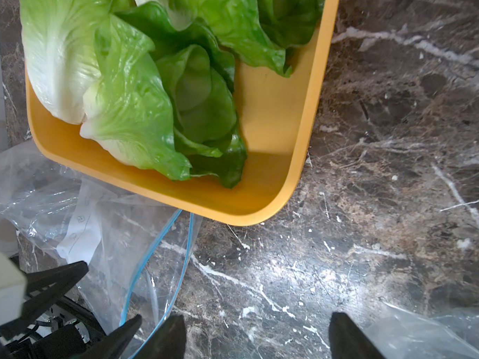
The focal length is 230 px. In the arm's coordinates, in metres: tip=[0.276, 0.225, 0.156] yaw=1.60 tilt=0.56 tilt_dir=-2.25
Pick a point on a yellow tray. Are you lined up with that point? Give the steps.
Yellow tray: pixel (277, 103)
Where the gripper would land: (322, 233)
Gap right in the picture ≈ -0.046 m
Gap up in the picture ≈ 0.116 m
Picture right, in the arm's axes = (cos(yaw), sin(yaw)) = (cos(1.60), sin(1.60)) = (-0.029, 1.000)
Picture up, in the arm's axes = (-sin(yaw), cos(yaw)) = (-1.000, -0.029)
Move = gap right * picture right + gap up * picture up = -0.046 * (-0.029, 1.000) + 0.116 * (-1.000, -0.029) = (-0.115, -0.049) m
New position = tip + move = (0.276, 0.225) + (-0.115, -0.049) = (0.161, 0.176) m
Distance to move = sqrt((-0.115)^2 + (-0.049)^2) = 0.125 m
Lined up (within 0.02 m)? 0.125 >= 0.02, so no
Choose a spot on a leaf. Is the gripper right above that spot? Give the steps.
Leaf: pixel (129, 121)
Where the gripper would land: (322, 233)
Gap right in the picture ≈ -0.130 m
Gap up in the picture ≈ 0.092 m
Picture right, in the arm's axes = (cos(yaw), sin(yaw)) = (cos(1.60), sin(1.60)) = (-0.029, 1.000)
Picture up, in the arm's axes = (-sin(yaw), cos(yaw)) = (-1.000, -0.029)
Move = gap right * picture right + gap up * picture up = -0.130 * (-0.029, 1.000) + 0.092 * (-1.000, -0.029) = (-0.088, -0.133) m
New position = tip + move = (0.276, 0.225) + (-0.088, -0.133) = (0.188, 0.092) m
Distance to move = sqrt((-0.088)^2 + (-0.133)^2) = 0.159 m
Lined up (within 0.02 m)? 0.159 >= 0.02, so no
